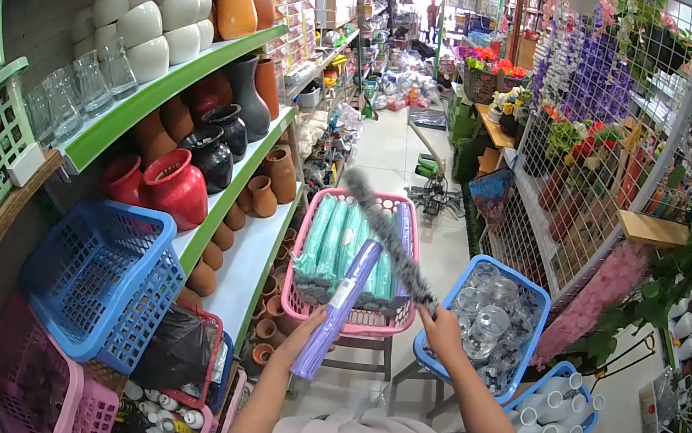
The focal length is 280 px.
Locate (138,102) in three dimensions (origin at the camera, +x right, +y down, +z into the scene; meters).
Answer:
(-0.341, -0.181, 0.338)

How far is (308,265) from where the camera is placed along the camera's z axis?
27.89 inches

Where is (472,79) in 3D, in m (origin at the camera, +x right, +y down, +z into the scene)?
(0.964, -1.027, 1.794)

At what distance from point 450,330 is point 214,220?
1.947ft

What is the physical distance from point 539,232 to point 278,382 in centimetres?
113.2

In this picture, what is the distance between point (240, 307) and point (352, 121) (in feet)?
6.005

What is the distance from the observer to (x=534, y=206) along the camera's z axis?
1113 millimetres

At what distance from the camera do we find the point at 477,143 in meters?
2.343

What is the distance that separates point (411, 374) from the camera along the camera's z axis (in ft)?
3.594

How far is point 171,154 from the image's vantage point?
556mm

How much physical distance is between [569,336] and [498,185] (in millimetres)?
928

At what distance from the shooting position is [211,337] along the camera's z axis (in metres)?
0.660

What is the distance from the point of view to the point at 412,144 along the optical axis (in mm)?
2752

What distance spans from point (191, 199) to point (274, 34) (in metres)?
0.597

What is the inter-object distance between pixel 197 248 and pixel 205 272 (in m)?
0.321

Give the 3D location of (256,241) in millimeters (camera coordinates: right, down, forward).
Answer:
(-362, 105, 1102)

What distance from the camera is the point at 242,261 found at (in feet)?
3.377

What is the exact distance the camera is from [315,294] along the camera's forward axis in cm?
73.1
